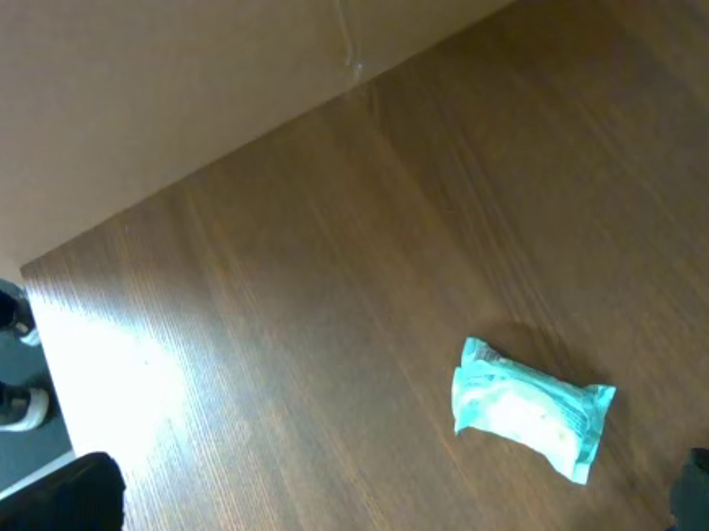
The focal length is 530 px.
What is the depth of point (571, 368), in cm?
43.2
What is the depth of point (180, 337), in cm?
47.9
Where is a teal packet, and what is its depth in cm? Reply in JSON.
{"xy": [517, 404], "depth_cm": 39.0}
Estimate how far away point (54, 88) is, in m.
0.39
